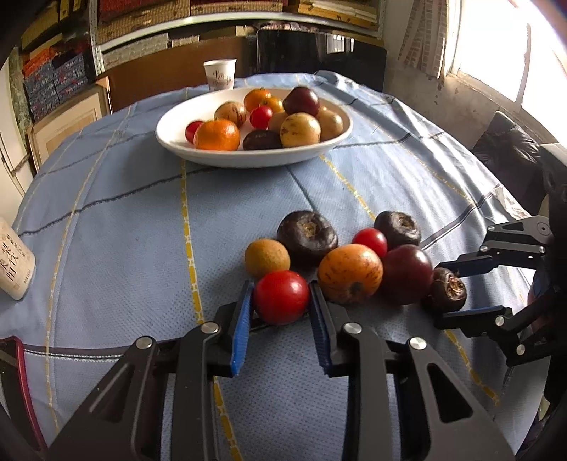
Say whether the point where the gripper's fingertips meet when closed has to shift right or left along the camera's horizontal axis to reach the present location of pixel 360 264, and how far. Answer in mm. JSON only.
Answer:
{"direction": "right", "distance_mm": 44}

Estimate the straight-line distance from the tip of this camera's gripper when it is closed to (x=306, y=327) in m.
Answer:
0.028

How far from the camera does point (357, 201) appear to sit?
195 mm

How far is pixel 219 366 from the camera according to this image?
6.2cm

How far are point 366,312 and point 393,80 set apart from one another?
177.5cm

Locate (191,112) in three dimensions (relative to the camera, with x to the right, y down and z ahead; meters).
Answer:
(-0.137, -0.185, 0.277)

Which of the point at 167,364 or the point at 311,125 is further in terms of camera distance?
the point at 311,125

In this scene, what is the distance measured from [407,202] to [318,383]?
192 millimetres

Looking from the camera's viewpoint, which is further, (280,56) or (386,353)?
(280,56)

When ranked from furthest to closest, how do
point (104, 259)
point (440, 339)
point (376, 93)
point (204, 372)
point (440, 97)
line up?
point (440, 97) > point (376, 93) > point (104, 259) > point (440, 339) > point (204, 372)

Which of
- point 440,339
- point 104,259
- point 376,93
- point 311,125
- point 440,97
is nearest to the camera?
point 440,339

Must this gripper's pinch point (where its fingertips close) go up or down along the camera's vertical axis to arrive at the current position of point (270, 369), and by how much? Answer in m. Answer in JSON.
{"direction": "down", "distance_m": 0.041}

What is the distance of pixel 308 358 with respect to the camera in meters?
0.109

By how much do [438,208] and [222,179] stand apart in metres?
0.241

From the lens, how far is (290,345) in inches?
4.51

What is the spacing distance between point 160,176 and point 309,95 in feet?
0.607

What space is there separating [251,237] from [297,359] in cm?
9.4

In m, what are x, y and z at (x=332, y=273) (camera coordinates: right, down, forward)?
(0.028, 0.022, 0.116)

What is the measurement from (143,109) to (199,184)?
39.0 centimetres

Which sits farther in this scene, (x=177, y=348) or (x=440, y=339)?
(x=440, y=339)

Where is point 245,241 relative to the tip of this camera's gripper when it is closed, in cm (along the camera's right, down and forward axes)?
(-2.6, -2.9, 3.0)

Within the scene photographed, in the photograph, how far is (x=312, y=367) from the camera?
10.6cm

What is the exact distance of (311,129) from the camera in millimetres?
190

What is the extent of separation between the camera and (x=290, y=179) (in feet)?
0.686

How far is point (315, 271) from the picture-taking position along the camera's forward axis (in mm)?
145

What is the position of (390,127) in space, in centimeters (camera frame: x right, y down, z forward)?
(19.5, -18.8, 31.7)

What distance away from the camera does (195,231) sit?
0.165 meters
